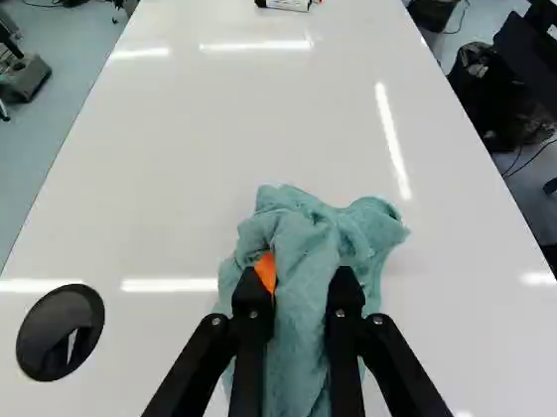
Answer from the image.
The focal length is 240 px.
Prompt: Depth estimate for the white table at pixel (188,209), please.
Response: 12 in.

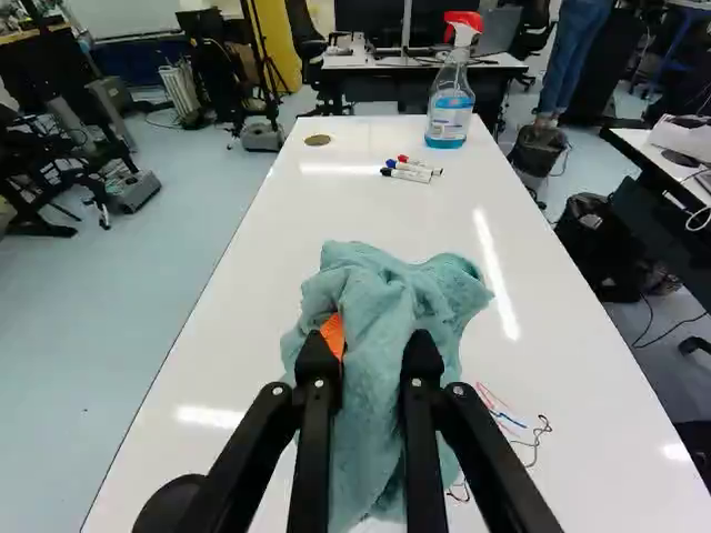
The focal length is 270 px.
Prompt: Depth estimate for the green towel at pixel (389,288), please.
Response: 7 in.

